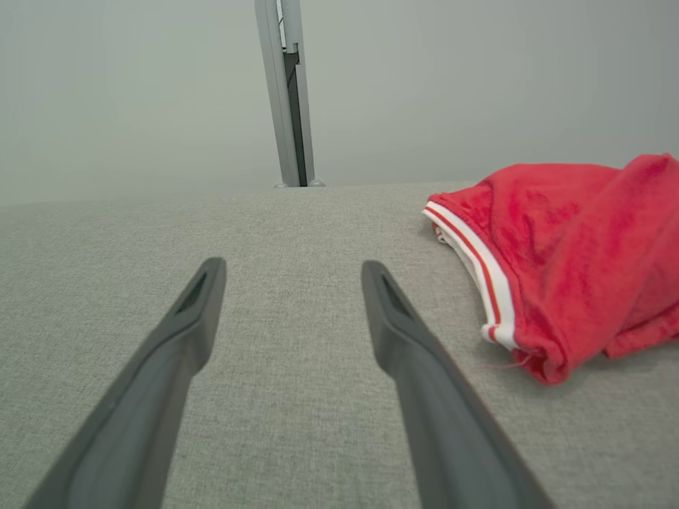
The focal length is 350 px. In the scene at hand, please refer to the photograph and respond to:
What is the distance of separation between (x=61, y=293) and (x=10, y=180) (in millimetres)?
768

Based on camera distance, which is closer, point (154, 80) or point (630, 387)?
point (630, 387)

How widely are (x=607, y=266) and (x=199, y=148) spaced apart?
2.297 ft

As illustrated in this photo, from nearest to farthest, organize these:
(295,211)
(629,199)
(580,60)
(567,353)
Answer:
(567,353)
(629,199)
(295,211)
(580,60)

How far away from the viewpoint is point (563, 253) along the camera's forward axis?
197 mm

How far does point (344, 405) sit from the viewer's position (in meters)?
0.180

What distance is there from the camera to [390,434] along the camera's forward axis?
0.555 ft

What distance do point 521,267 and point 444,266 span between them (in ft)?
0.175

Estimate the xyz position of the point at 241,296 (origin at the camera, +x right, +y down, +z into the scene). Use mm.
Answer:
(-72, 31, 248)

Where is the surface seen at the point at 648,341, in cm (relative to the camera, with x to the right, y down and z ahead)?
(15.0, 4.2, 18.2)

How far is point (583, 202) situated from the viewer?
23.6cm

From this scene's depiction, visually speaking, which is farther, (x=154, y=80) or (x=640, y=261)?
(x=154, y=80)

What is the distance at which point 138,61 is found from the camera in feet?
1.969

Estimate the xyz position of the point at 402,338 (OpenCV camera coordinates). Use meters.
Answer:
(0.014, 0.018, 0.079)

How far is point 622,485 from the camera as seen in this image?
15.2cm

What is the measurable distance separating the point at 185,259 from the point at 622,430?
300 millimetres

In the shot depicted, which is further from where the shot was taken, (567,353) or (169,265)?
(169,265)

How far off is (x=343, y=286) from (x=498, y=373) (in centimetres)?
10.8

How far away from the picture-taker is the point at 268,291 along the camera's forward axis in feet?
0.824

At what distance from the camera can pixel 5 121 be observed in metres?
0.655

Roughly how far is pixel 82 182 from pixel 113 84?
0.256m

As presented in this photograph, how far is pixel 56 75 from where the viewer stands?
60.8 centimetres

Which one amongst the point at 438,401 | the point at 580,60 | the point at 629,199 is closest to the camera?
the point at 438,401
